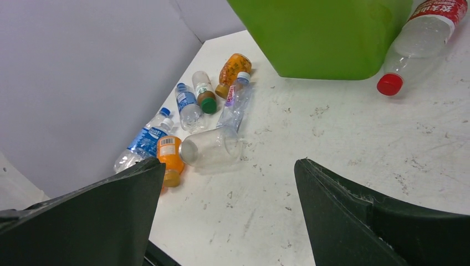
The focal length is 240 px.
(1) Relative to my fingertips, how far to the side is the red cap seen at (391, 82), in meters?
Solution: right by 0.238m
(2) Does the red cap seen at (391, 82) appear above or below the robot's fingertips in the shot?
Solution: above
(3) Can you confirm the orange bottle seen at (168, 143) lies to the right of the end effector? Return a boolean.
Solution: false
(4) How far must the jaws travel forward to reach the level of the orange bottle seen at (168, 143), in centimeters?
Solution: approx. 26.5cm
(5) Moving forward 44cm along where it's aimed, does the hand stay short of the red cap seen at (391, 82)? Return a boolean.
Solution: false
